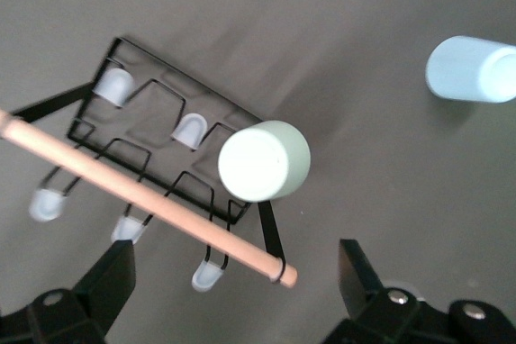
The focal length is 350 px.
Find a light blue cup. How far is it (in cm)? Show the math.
Location: (480, 69)
Endpoints: (476, 102), (483, 39)
Apparent size = √((483 − 476)² + (102 − 39)²) = 63 px
Physical size ≈ 6.9 cm
Distance = focal length × physical size / apparent size = 350 × 6.9 / 63 = 38.3 cm
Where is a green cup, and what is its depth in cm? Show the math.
Location: (263, 160)
Endpoints: (252, 126), (276, 198)
Apparent size = √((276 − 252)² + (198 − 126)²) = 76 px
Physical size ≈ 5.8 cm
Distance = focal length × physical size / apparent size = 350 × 5.8 / 76 = 26.7 cm
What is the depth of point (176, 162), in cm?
42.5
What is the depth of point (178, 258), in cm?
45.7
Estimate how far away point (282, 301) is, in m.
0.491
